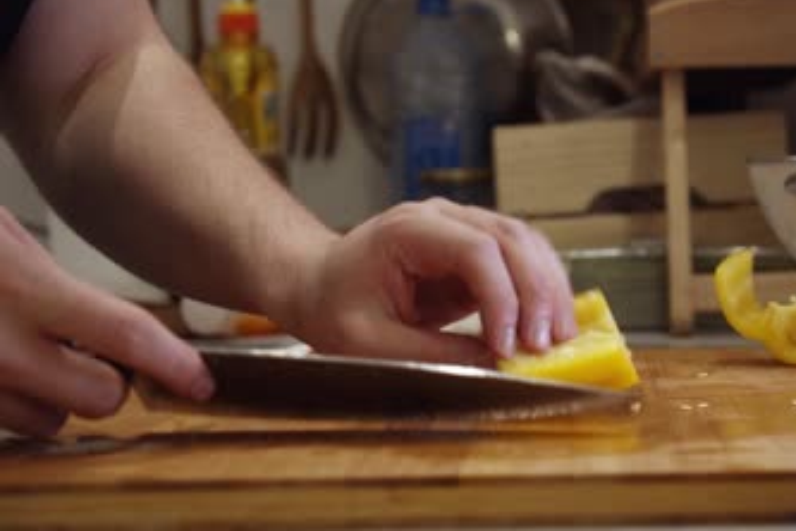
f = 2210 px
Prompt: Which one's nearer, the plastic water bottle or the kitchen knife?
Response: the kitchen knife

